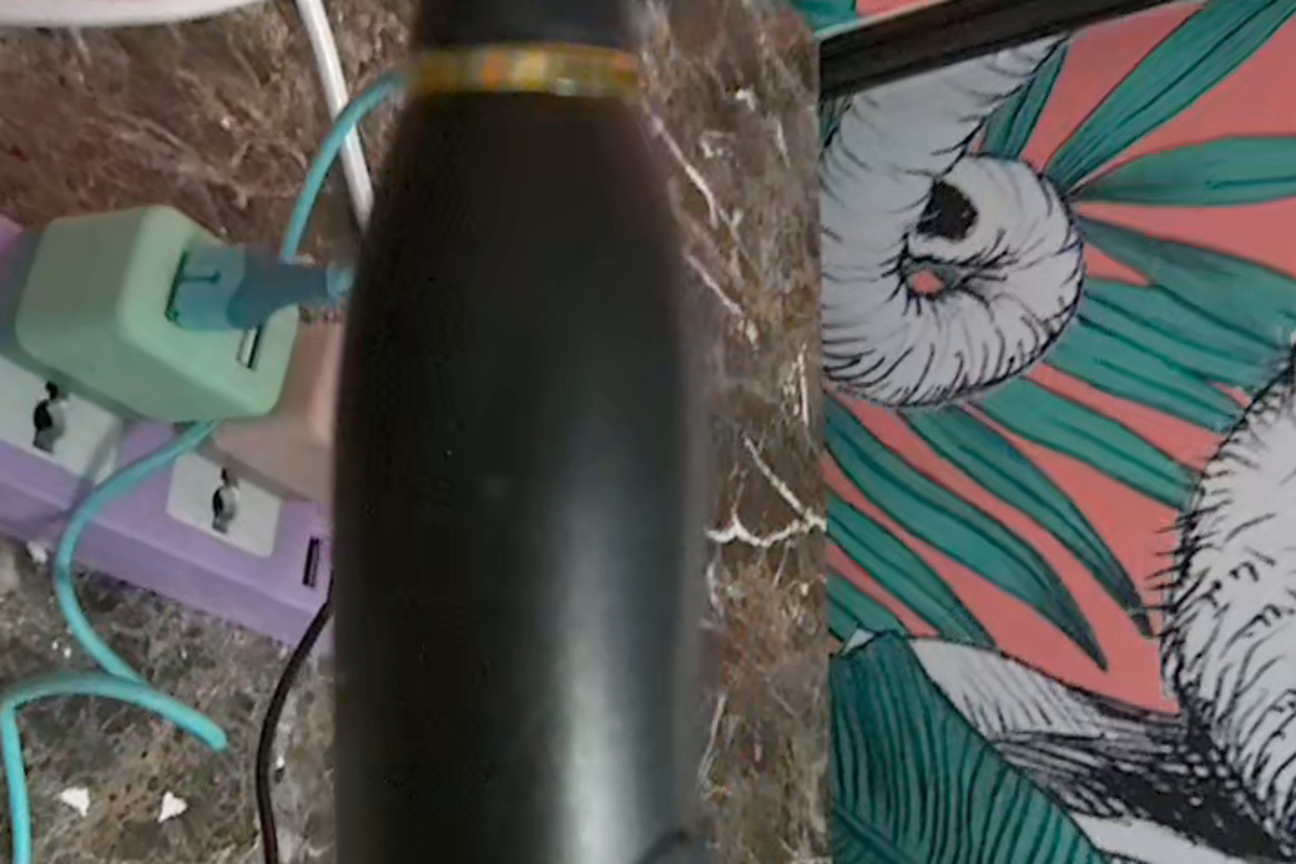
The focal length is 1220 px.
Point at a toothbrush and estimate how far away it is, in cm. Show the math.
Pixel: (521, 598)
Edges: (334, 512), (698, 521)
Span in pixels = √((698 − 334)² + (521 − 512)²) = 364 px
True span ≈ 2.1 cm
Depth = focal length × true span ÷ span in pixels = 1220 × 2.1 ÷ 364 = 7.0 cm
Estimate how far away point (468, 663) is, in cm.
6.8
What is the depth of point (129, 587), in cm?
30.1
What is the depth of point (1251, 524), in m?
0.664
